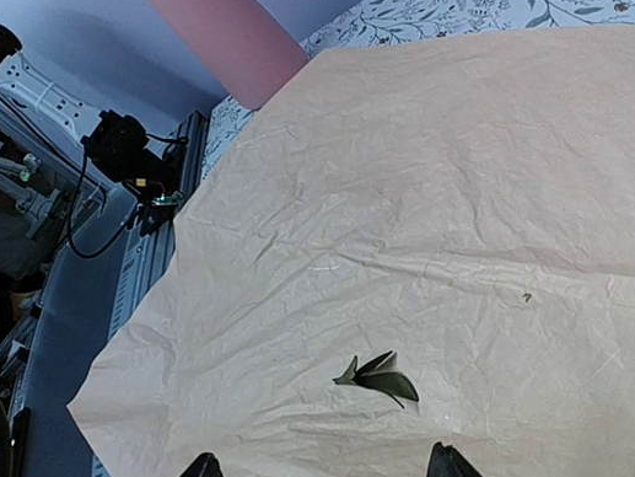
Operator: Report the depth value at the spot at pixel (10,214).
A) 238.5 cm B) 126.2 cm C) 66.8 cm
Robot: B
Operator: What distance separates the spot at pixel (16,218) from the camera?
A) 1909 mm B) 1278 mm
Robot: B
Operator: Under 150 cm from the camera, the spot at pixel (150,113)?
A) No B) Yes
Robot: B
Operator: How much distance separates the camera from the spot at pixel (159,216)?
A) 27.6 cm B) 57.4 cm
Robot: B
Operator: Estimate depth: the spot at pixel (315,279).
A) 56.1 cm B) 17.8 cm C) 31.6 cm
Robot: C
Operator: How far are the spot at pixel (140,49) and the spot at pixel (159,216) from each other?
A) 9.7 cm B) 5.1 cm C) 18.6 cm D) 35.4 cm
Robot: D
